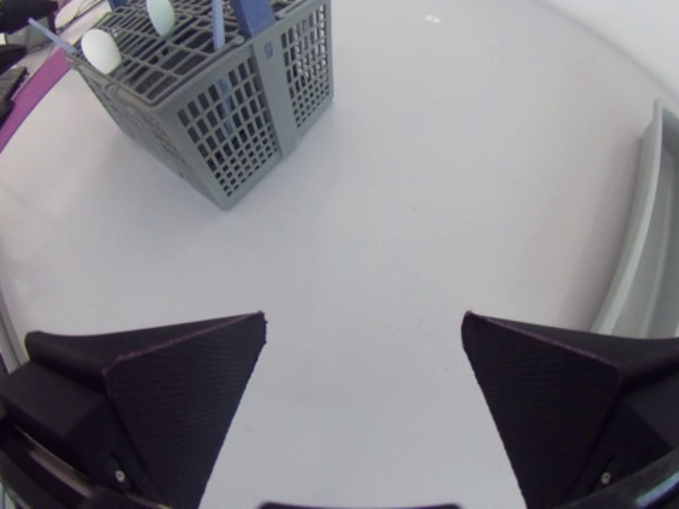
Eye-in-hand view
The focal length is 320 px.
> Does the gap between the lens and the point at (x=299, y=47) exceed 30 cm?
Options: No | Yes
No
